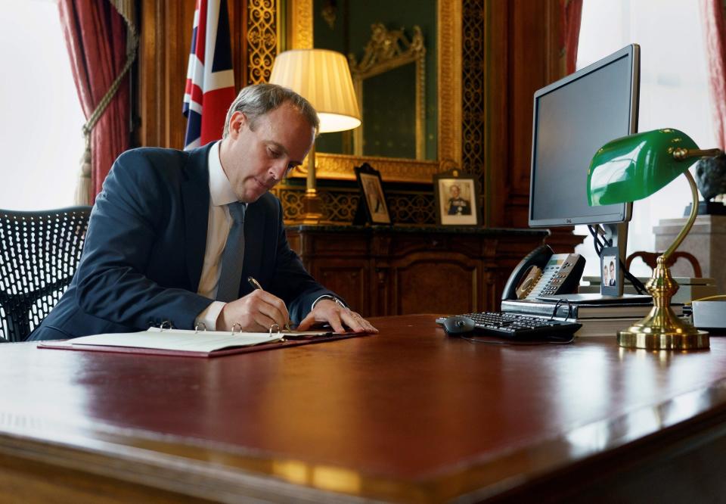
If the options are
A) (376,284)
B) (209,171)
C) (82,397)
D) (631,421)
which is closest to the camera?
(631,421)

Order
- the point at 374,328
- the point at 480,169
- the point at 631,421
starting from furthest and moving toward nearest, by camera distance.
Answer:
the point at 480,169
the point at 374,328
the point at 631,421

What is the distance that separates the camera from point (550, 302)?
1618 mm

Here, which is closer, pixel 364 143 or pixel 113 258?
pixel 113 258

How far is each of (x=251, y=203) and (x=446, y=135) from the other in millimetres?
2473

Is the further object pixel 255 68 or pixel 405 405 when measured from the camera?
pixel 255 68

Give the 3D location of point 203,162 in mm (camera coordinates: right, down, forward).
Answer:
(-449, -251, 2059)

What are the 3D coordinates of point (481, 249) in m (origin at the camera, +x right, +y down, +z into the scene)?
(0.62, -0.01, 3.86)

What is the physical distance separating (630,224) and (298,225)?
3443 mm

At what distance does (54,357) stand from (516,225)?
12.4 ft

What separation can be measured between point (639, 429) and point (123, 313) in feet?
4.26

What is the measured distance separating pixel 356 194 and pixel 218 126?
103cm

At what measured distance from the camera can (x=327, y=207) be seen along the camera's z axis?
163 inches

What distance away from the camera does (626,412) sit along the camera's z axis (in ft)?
2.27

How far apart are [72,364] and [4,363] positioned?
0.32 feet

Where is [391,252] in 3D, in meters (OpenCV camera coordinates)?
(0.14, 0.00, 3.69)

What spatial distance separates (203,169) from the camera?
204 centimetres

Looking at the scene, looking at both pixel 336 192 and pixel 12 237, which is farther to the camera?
pixel 336 192

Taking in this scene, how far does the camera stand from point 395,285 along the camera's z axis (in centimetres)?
371

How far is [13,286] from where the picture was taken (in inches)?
75.0

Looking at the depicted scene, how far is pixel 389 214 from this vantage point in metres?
4.02

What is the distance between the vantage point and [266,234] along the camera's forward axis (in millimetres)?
2240

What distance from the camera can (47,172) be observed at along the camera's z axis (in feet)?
12.0
